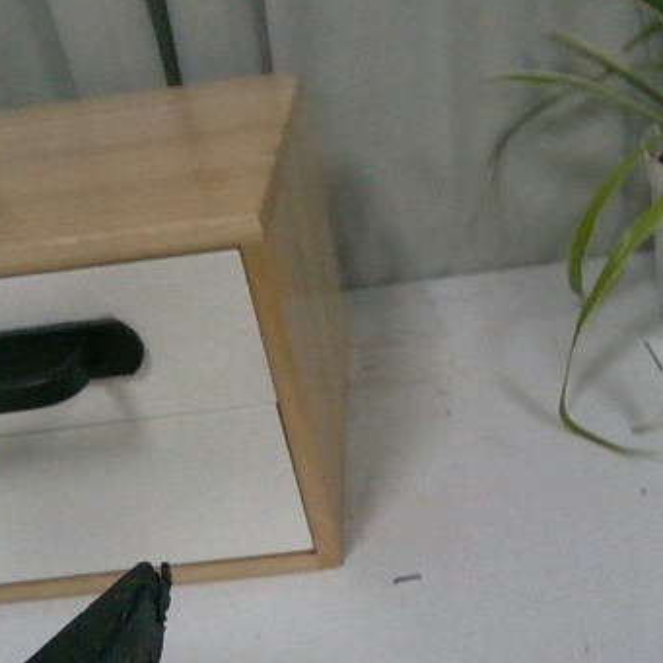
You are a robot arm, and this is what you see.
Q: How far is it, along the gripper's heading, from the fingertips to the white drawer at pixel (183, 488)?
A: 9.5 inches
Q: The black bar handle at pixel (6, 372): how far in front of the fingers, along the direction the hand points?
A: 8.1 inches
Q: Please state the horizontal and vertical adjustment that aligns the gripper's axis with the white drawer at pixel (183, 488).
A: Left by 4.4 inches / down by 6.7 inches
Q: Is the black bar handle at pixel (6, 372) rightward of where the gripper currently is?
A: No
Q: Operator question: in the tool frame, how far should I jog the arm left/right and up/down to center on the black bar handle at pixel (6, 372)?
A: Left by 6.6 inches / down by 3.3 inches
